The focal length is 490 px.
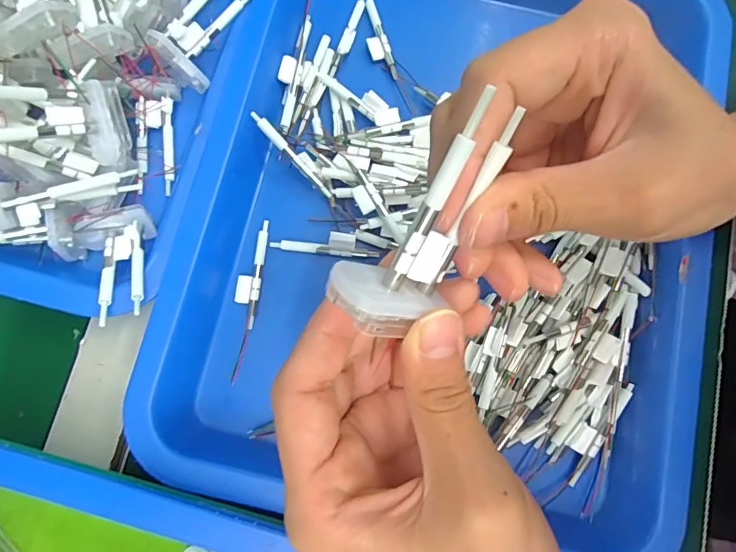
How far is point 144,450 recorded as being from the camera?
0.222 meters

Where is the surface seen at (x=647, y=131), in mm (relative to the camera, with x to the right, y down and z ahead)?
(77, -40, 134)

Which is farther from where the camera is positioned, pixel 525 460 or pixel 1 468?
pixel 525 460

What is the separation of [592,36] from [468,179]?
5.0cm

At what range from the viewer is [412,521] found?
130 millimetres

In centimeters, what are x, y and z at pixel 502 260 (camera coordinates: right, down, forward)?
(4.1, -0.5, 14.9)

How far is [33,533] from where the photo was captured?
0.748ft

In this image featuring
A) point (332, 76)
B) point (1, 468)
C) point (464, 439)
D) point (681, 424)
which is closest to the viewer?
point (464, 439)

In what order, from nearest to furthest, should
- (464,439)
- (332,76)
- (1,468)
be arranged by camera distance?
1. (464,439)
2. (1,468)
3. (332,76)

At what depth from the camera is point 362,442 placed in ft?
0.492

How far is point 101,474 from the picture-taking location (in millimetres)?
211

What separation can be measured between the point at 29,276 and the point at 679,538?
32.4cm

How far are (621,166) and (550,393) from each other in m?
0.155

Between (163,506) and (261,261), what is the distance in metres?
0.124

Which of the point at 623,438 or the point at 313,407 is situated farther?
the point at 623,438

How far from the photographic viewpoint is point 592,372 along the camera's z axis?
0.247 metres

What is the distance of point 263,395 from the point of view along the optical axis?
254 millimetres

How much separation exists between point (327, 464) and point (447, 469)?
0.033 m

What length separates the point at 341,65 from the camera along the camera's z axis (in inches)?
11.44

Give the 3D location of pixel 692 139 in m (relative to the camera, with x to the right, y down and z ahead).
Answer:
(0.088, -0.037, 0.133)

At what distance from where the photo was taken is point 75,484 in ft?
0.677

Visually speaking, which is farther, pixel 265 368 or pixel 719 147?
pixel 265 368

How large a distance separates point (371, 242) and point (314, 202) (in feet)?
0.131
